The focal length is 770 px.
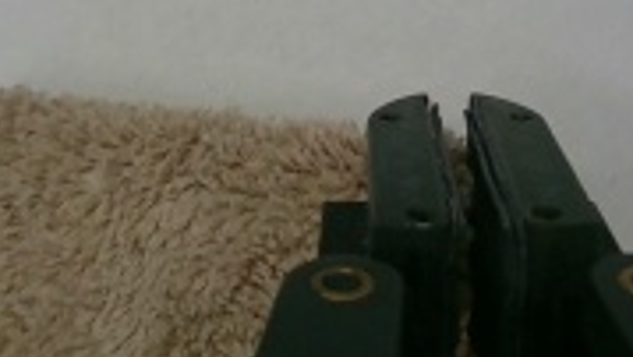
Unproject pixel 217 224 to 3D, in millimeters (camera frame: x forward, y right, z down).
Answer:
(114, -14, 6)

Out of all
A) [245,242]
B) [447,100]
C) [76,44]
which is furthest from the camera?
[76,44]

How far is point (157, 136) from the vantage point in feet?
0.42

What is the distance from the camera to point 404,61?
0.15 m

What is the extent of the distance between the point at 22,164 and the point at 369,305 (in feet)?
0.28

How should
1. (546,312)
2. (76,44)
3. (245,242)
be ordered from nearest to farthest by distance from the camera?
(546,312) < (245,242) < (76,44)

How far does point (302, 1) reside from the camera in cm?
16.5

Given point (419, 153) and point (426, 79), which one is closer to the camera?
point (419, 153)

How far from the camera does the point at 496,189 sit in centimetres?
8.5

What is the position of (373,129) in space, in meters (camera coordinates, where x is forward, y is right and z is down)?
(0.096, 0.007, -0.006)

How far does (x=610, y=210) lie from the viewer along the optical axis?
0.13m

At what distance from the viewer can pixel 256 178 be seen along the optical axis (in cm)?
11.9

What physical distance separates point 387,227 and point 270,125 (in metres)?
0.07

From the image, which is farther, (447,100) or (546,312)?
(447,100)

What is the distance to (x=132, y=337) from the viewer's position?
0.10 m

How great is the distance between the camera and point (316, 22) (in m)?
0.16

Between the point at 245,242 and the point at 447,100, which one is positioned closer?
the point at 245,242

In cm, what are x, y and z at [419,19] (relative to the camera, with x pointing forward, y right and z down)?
(15.6, 2.1, -3.3)

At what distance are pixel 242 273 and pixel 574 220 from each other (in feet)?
0.17

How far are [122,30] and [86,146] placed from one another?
0.05 metres

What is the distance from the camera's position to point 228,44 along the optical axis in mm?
166

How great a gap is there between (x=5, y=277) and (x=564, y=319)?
7.9cm
